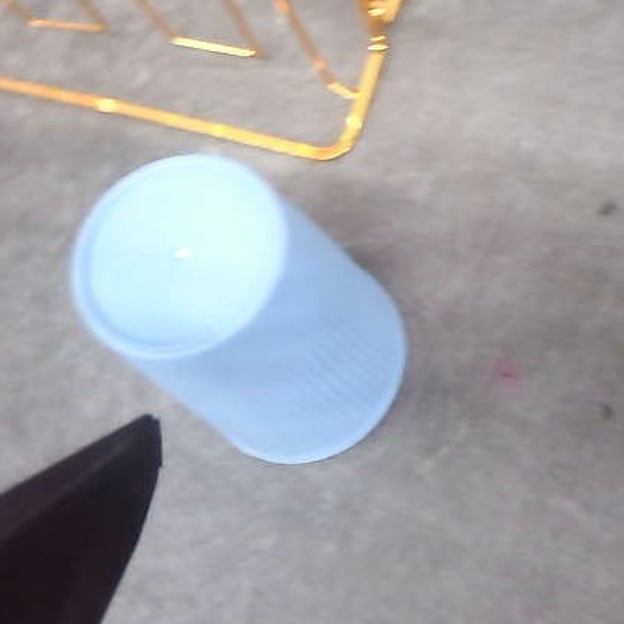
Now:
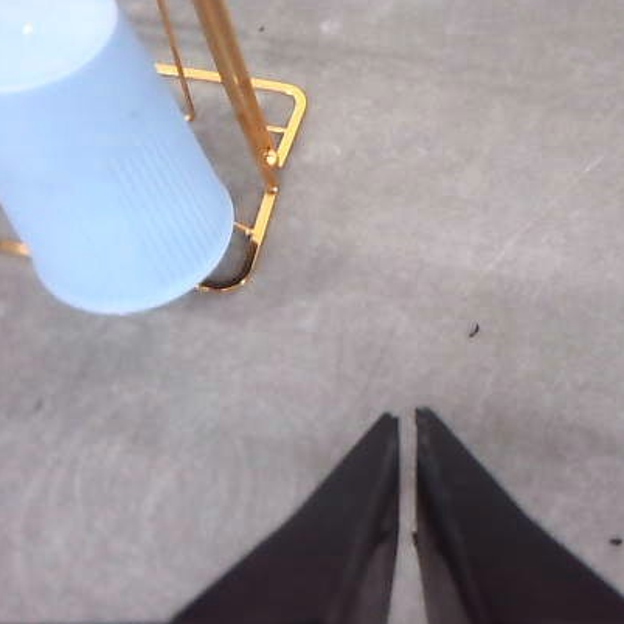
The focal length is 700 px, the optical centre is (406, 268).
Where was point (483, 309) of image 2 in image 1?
[620, 184]
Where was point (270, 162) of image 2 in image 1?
[379, 16]
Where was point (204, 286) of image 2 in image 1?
[307, 151]
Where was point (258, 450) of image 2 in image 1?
hidden
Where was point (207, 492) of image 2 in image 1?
hidden
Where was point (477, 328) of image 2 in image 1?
[611, 205]
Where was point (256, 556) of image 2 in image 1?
on the gripper
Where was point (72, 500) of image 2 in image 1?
hidden
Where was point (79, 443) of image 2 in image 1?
hidden
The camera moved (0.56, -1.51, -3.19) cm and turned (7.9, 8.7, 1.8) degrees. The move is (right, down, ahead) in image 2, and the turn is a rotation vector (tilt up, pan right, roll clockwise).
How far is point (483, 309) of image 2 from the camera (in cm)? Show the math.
Same point in image 1: (620, 184)
Lens distortion: small
With the camera's turn undone = (620, 184) rotated by (-7.9, -8.7, -1.8) degrees = (506, 277)
Parallax in y = 277 - 309 = -32 px
Pixels from centre = 277 - 268 = 9 px
Depth = (focal length * move down - pixels from centre * move ahead) / parallax = (700 * (-1.51) - 9 * (-3.19)) / (-32) = (-1057 - (-28.71)) / (-32) = -1028.29 / (-32) = 32.1 cm
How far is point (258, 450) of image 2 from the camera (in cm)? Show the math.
Same point in image 1: hidden, so can't triangulate
Estimated depth: about 29.7 cm
